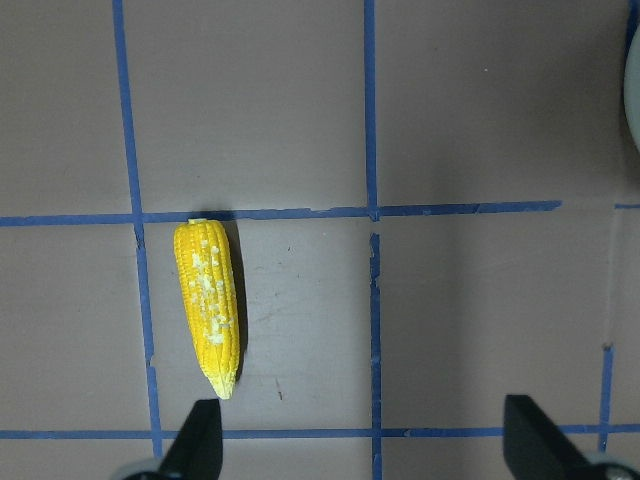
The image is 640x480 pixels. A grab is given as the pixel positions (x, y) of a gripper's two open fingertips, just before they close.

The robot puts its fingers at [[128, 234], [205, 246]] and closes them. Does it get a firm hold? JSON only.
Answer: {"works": false, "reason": "finger_hits_object"}

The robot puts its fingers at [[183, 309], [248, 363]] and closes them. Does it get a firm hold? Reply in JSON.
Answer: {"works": true}

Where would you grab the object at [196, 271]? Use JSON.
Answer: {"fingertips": [[183, 310], [249, 304]]}

